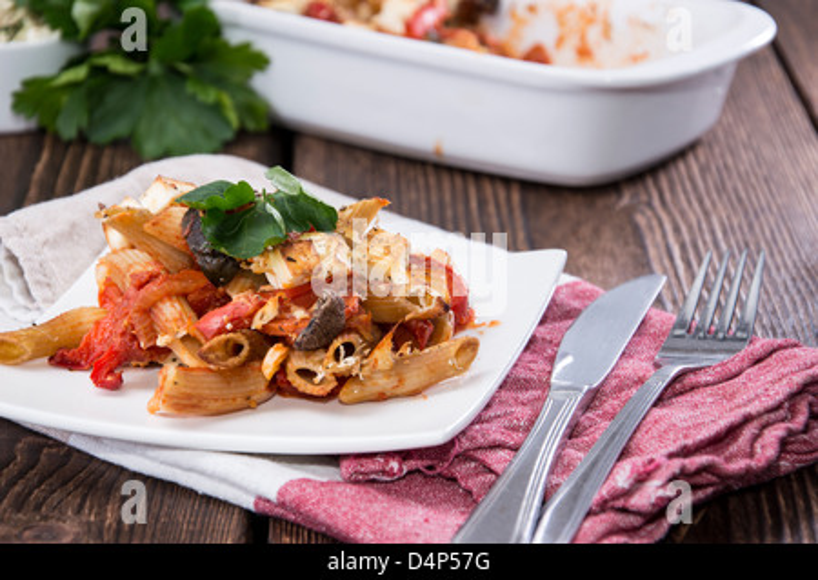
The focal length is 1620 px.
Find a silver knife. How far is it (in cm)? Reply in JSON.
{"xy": [560, 411], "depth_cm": 52.3}
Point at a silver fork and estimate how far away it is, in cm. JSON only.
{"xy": [671, 364], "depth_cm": 55.3}
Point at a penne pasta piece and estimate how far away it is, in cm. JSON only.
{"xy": [411, 371], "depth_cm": 51.9}
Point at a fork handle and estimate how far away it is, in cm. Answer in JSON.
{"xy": [598, 464], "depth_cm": 49.8}
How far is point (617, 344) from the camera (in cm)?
56.1
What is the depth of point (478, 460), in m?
0.511
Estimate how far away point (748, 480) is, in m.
0.506
